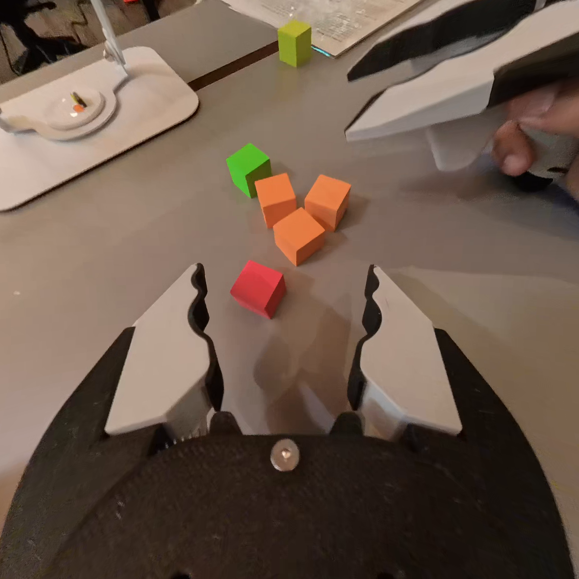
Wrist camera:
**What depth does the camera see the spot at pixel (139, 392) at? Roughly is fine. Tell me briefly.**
The depth is 7 centimeters.

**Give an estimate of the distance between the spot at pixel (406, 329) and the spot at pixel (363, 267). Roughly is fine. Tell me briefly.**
Roughly 10 centimeters.

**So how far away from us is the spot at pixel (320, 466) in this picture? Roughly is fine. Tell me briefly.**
About 5 centimeters from the camera.

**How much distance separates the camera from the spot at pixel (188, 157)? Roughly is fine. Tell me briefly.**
I'd estimate 23 centimeters.

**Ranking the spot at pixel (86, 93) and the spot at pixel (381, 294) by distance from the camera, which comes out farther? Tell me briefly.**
The spot at pixel (86, 93) is farther.

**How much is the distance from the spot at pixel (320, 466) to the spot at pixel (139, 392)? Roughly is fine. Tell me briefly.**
Approximately 5 centimeters.

